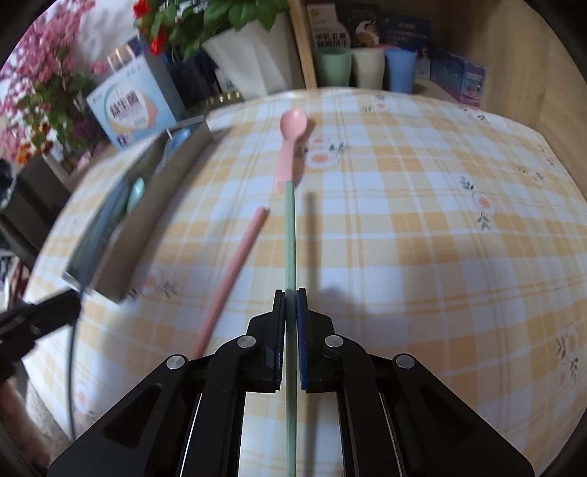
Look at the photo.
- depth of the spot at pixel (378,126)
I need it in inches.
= 9.9
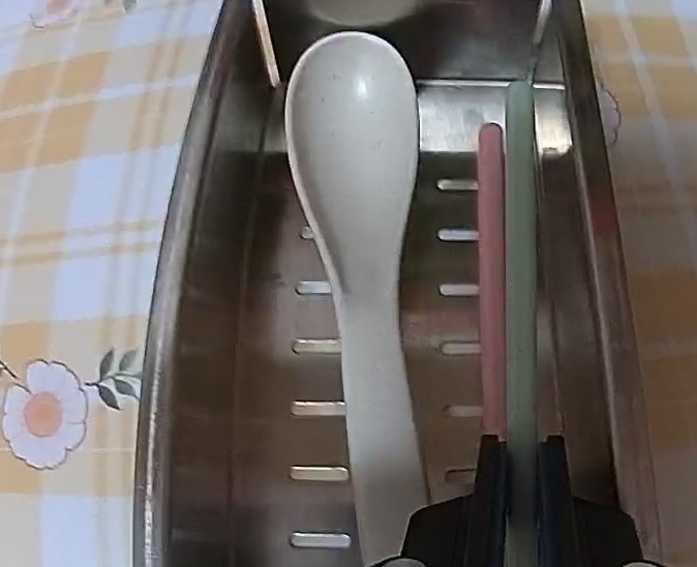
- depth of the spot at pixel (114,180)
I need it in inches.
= 7.5
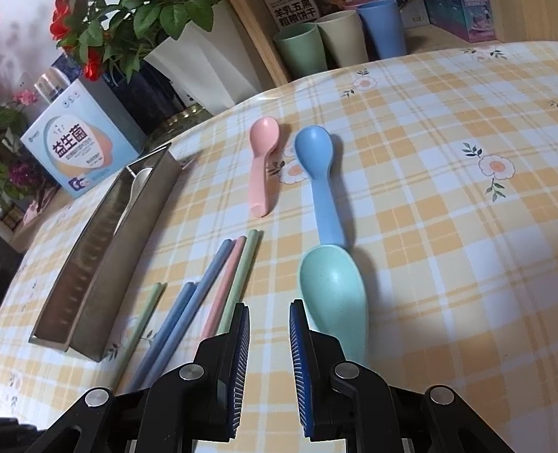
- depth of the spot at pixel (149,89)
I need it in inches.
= 24.4
